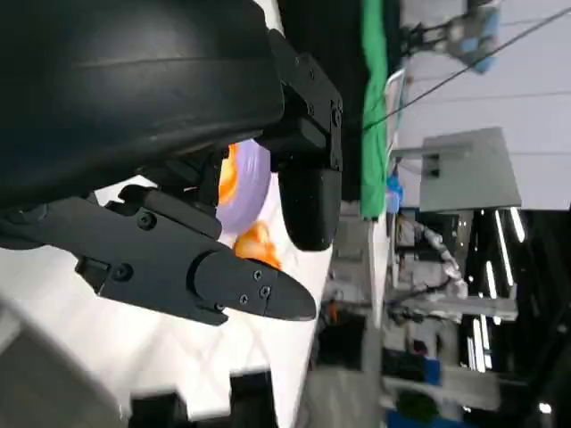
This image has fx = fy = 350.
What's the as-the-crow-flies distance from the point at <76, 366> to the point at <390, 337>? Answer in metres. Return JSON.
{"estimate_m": 5.10}

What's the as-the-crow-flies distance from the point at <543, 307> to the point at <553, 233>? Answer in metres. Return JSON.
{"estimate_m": 0.79}

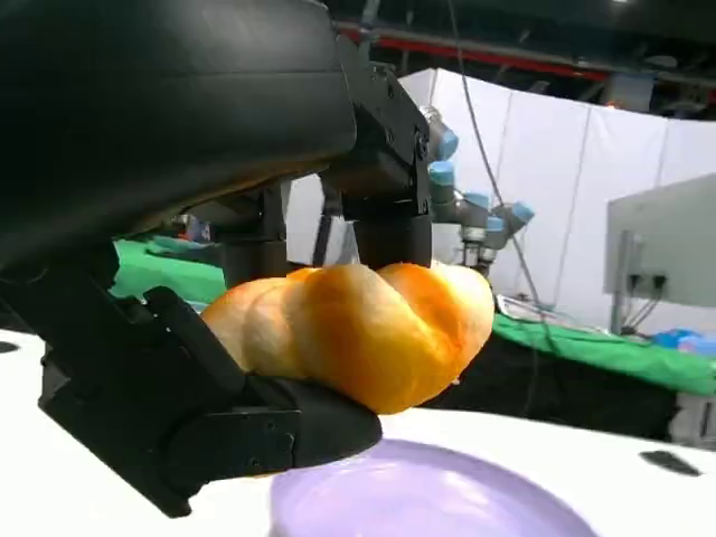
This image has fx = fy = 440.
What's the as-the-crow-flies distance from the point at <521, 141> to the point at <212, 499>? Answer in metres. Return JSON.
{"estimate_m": 2.11}

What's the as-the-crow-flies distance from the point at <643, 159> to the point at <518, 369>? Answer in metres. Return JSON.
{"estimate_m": 1.79}

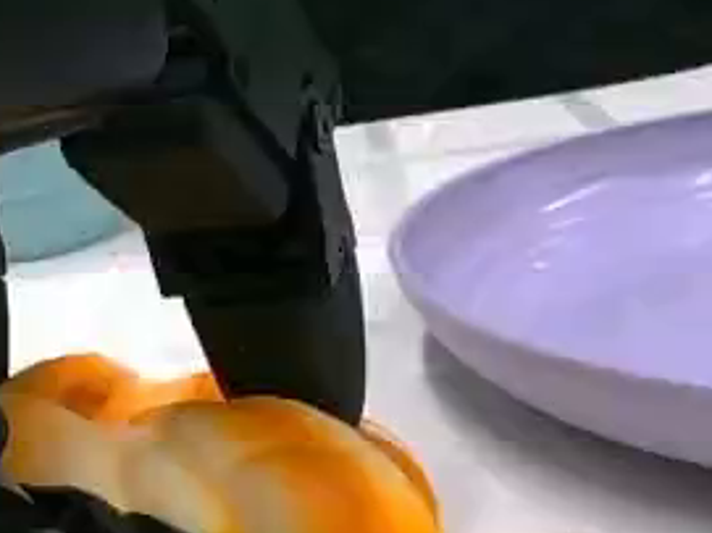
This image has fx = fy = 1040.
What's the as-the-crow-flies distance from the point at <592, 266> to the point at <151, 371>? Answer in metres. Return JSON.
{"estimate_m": 0.12}

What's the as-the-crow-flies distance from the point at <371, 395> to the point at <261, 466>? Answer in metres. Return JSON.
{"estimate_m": 0.11}

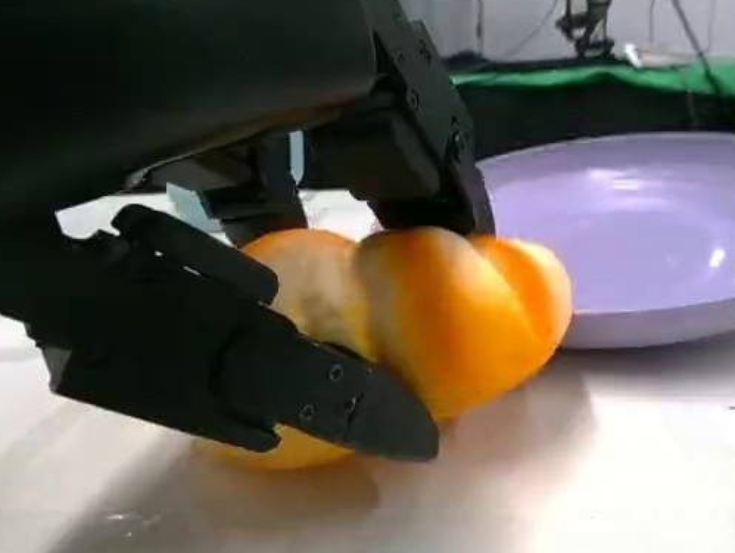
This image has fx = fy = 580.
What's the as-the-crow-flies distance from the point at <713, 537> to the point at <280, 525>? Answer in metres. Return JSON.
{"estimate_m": 0.09}

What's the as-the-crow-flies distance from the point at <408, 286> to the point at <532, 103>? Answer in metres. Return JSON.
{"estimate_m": 0.73}

